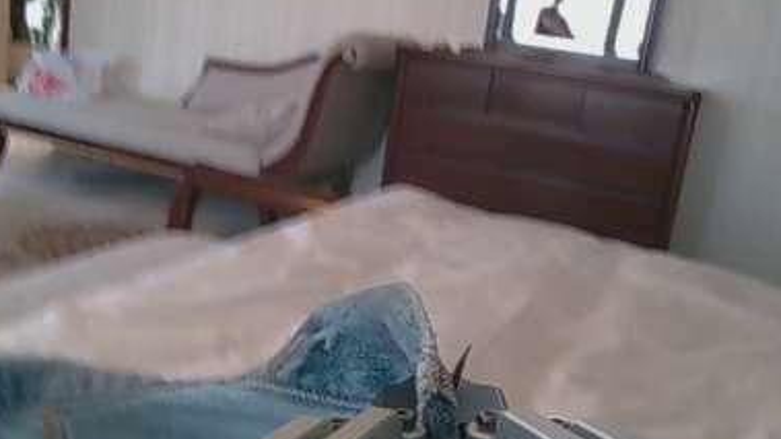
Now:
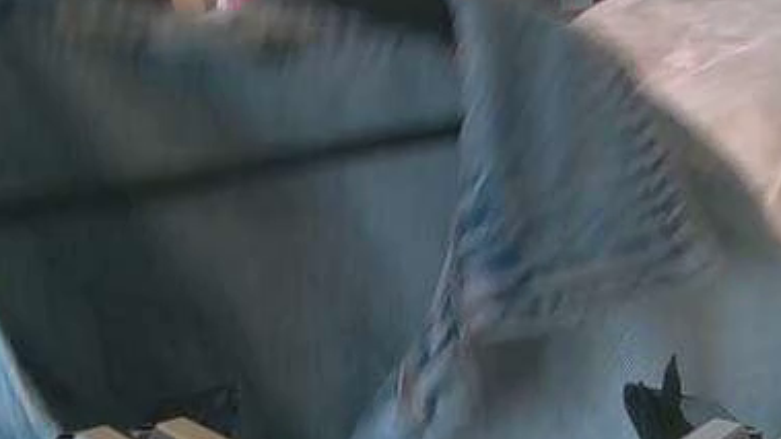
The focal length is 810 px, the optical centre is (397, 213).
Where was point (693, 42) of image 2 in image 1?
[422, 259]
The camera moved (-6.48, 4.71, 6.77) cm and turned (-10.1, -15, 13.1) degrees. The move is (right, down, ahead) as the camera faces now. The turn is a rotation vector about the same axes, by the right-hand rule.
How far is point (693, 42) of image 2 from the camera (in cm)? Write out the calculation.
In image 1: (422, 259)
Lens distortion: small
Without the rotation = (422, 259) rotated by (10.1, 15, -13.1) degrees = (634, 82)
Disparity in x = 634 - 693 = -59 px
Pixels from centre = 634 - 397 = 237 px
Depth = (focal length * move right - pixels from centre * move ahead) / disparity = (810 * (-6.48) - 237 * 6.77) / (-59) = (-5248.8 - 1604.49) / (-59) = -6853.29 / (-59) = 116.2 cm
